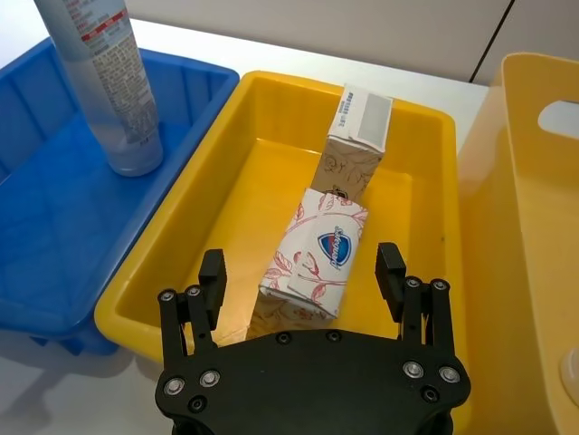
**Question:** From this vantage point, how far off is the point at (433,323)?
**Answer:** 135 millimetres

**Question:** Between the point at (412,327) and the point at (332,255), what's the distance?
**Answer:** 43 millimetres

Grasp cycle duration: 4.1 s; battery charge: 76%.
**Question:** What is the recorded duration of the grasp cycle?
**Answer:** 4.1 s

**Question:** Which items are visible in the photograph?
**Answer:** The photograph shows two small cartons, three plastic bins, a cylindrical container and a two-fingered gripper.

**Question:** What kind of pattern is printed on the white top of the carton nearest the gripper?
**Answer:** Red branches and leaves

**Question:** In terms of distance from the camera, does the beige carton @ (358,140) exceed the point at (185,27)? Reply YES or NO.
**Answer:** NO

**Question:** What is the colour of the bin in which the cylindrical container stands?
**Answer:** The bin is blue.

